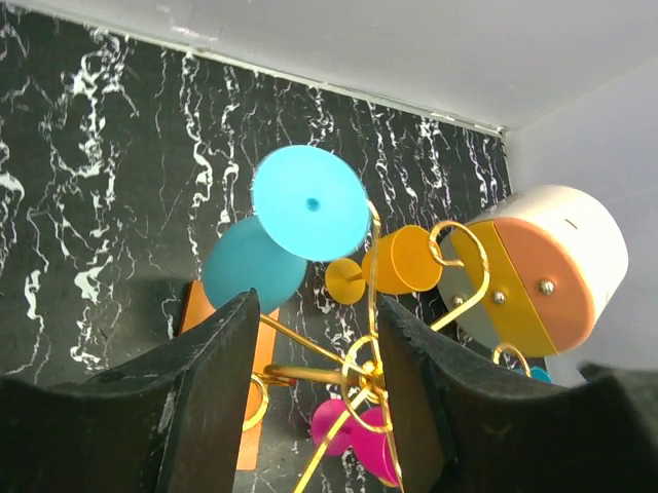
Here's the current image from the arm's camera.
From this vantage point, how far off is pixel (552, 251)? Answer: 52.6 cm.
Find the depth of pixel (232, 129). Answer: 59.6 cm.
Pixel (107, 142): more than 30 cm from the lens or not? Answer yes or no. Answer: Yes.
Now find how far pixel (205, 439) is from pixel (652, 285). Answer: 89.6 cm.
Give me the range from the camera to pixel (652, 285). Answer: 72.3 cm.
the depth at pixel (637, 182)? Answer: 75.3 cm.
